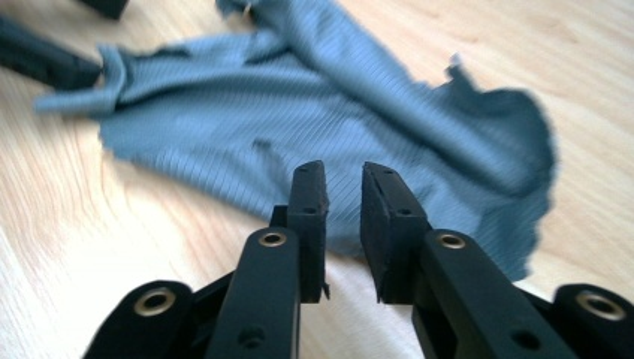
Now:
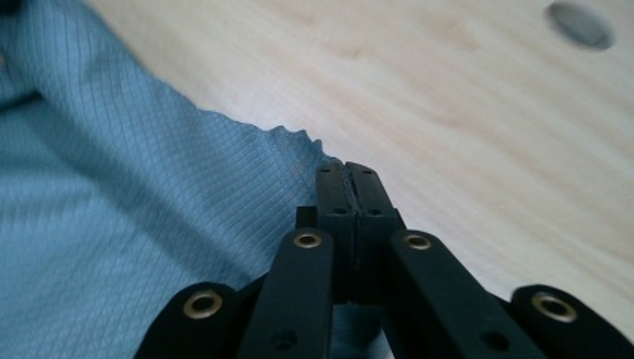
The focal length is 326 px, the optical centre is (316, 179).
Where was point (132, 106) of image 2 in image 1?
[329, 56]
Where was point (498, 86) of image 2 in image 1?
[600, 70]
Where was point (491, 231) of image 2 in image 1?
[599, 173]
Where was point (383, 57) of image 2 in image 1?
[497, 44]
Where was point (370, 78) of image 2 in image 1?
[487, 58]
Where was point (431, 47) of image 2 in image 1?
[537, 39]
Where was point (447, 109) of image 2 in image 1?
[554, 84]
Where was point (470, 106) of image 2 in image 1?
[574, 83]
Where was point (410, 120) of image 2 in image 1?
[523, 89]
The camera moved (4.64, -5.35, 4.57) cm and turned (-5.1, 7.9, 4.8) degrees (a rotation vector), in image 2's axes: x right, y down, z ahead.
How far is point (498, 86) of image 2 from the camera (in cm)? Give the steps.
Match in image 1: (600, 70)
Lens distortion: small
Without the rotation = (600, 70) rotated by (5.1, -7.9, -4.8) degrees = (527, 29)
Parallax in y = 29 − 86 = -57 px
Pixels from centre = 29 − 179 = -150 px
Depth = (focal length × move down − pixels from centre × move ahead) ÷ parallax = (326 × (-5.35) − (-150) × 4.57) ÷ (-57) = (-1744.1 − (-685.5)) ÷ (-57) = -1058.6 ÷ (-57) = 18.6 cm
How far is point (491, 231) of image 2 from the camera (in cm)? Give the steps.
Match in image 1: (599, 173)
Lens distortion: small
Without the rotation = (599, 173) rotated by (5.1, -7.9, -4.8) degrees = (528, 126)
Parallax in y = 126 − 231 = -105 px
Pixels from centre = 126 − 179 = -53 px
Depth = (focal length × move down − pixels from centre × move ahead) ÷ parallax = (326 × (-5.35) − (-53) × 4.57) ÷ (-105) = (-1744.1 − (-242.21)) ÷ (-105) = -1501.89 ÷ (-105) = 14.3 cm
